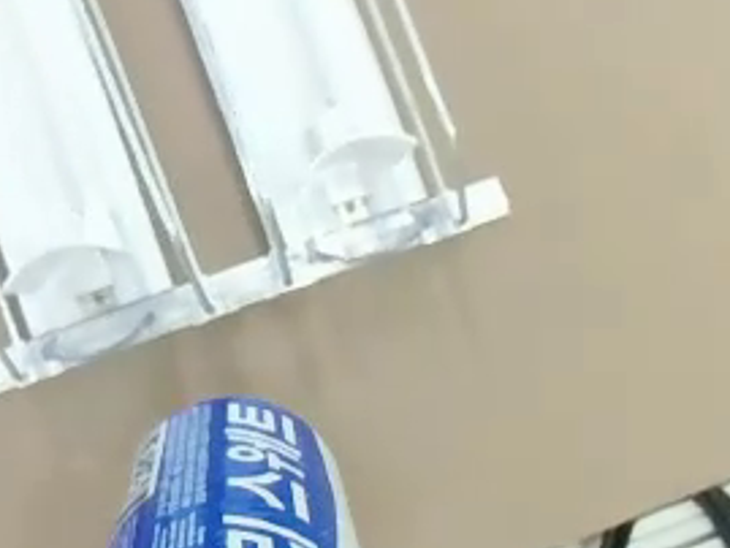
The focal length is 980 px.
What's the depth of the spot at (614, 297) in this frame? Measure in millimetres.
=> 442 mm.
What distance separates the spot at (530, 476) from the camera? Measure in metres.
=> 0.434 m.
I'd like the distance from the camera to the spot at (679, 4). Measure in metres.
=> 0.452 m.
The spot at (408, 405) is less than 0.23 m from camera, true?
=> No.
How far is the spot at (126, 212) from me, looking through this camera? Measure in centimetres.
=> 41.2 cm.
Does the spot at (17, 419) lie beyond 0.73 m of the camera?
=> No.
